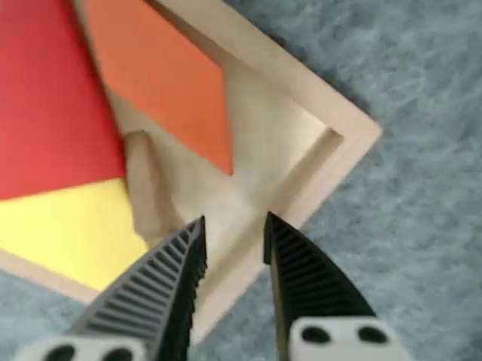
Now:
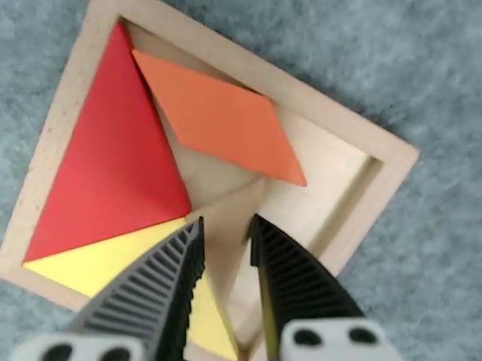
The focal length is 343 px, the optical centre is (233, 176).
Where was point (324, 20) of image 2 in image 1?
out of view
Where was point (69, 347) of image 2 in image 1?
on the gripper
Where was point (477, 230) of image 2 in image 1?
[429, 155]
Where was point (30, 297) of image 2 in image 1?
out of view
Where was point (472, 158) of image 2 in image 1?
[428, 67]
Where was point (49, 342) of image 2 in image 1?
on the gripper
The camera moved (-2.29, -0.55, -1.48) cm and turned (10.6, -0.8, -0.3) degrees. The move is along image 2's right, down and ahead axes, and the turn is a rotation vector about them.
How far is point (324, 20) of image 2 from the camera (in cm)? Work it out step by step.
Same point in image 1: out of view, so can't triangulate
Estimated depth ≈ 9.4 cm
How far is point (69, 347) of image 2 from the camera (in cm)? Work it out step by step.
Same point in image 1: it moves with the camera, so can't triangulate
Estimated depth ≈ 6.9 cm
